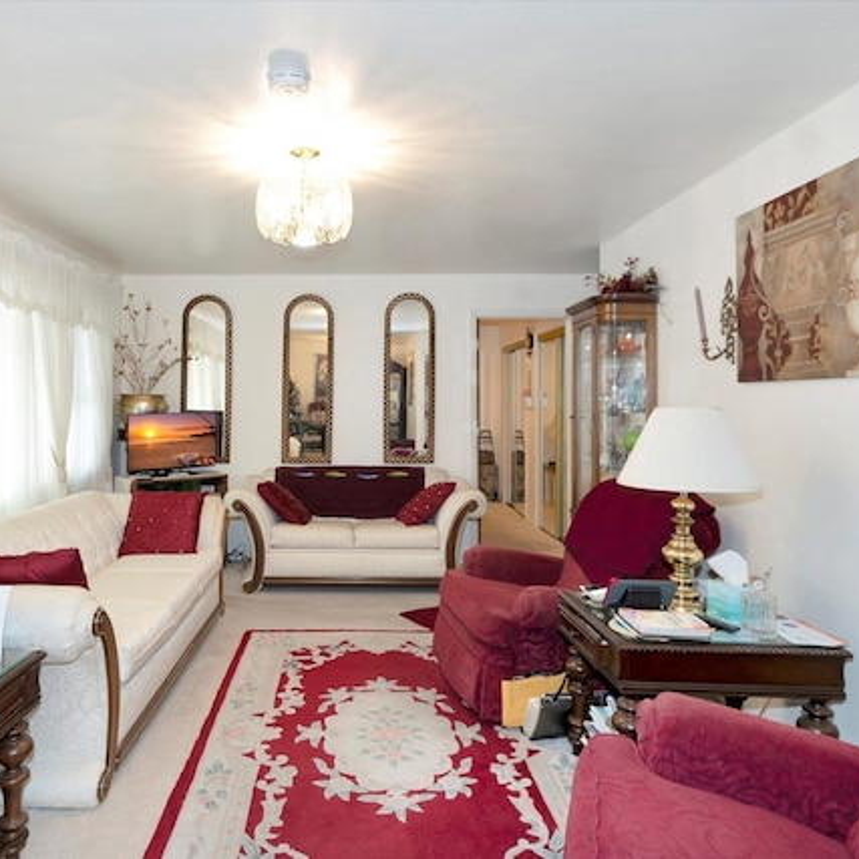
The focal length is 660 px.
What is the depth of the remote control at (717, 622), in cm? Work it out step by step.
Edges: (698, 615), (739, 630)
Actual span across the view ≈ 14.5 cm
Span in the image = √((739 − 698)² + (630 − 615)²) = 44 px
Distance = focal length × actual span ÷ span in the image = 660 × 14.5 ÷ 44 = 217.5 cm
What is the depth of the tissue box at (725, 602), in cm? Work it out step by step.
Edges: (722, 579), (722, 622)
Actual span across the view ≈ 14.6 cm
Span in the image = 622 − 579 = 43 px
Distance = focal length × actual span ÷ span in the image = 660 × 14.6 ÷ 43 = 224.1 cm
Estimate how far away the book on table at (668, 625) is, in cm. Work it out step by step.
Edges: (609, 622), (714, 629)
Actual span across the view ≈ 34.1 cm
Span in the image = √((714 − 609)² + (629 − 622)²) = 105 px
Distance = focal length × actual span ÷ span in the image = 660 × 34.1 ÷ 105 = 214.3 cm
